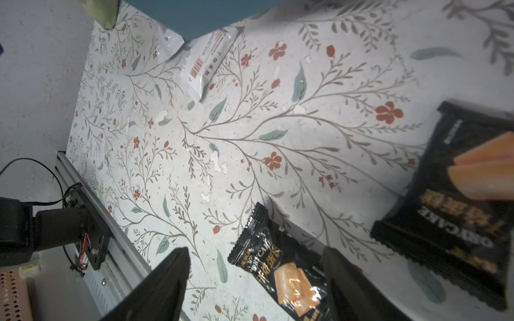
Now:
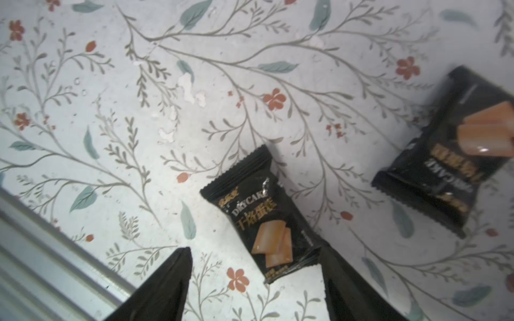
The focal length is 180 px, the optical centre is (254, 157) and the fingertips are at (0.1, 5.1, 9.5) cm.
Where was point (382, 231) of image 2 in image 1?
[401, 291]
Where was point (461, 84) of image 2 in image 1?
[444, 122]
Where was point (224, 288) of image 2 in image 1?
out of view
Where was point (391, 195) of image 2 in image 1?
[393, 248]
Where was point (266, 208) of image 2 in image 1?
[275, 255]
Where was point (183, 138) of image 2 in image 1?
[215, 198]
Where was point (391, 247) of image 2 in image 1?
[419, 311]
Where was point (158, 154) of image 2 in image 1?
[201, 211]
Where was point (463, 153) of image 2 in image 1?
[465, 198]
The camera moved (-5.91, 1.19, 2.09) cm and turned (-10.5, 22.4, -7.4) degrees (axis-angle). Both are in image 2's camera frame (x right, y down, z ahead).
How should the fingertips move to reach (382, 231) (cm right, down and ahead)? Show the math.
Same point in image 1: (401, 291)
Lens distortion: small
Without the rotation = (401, 291) rotated by (10.5, -22.4, 7.4) degrees = (289, 237)
Parallax in x = 289 − 382 = -93 px
Pixels from centre = 289 − 254 = 35 px
Depth = (focal length × move right − pixels from centre × move ahead) / parallax = (180 × (-5.91) − 35 × 2.09) / (-93) = (-1063.8 − 73.15) / (-93) = -1136.95 / (-93) = 12.2 cm
Right of the camera ≈ 8.7 cm
Down from the camera ≈ 4.7 cm
From the fingertips = (right, down, depth) − fingertips = (8.7, 4.7, 12.2) − (0.1, 5.1, 9.5) = (8.6, -0.4, 2.7) cm
Would closing now pinch that exact spot? no
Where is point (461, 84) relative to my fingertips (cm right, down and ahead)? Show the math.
Same point in image 1: (444, 122)
Lens distortion: small
Without the rotation = (444, 122) rotated by (10.5, -22.4, 7.4) degrees = (342, 116)
Parallax in x = 342 − 461 = -119 px
Pixels from centre = 342 − 254 = 88 px
Depth = (focal length × move right − pixels from centre × move ahead) / parallax = (180 × (-5.91) − 88 × 2.09) / (-119) = (-1063.8 − 183.92) / (-119) = -1247.72 / (-119) = 10.5 cm
Right of the camera ≈ 12.1 cm
Down from the camera ≈ -3.9 cm
From the fingertips = (right, down, depth) − fingertips = (12.1, -3.9, 10.5) − (0.1, 5.1, 9.5) = (12.0, -9.0, 1.0) cm
Would closing now pinch that exact spot? no
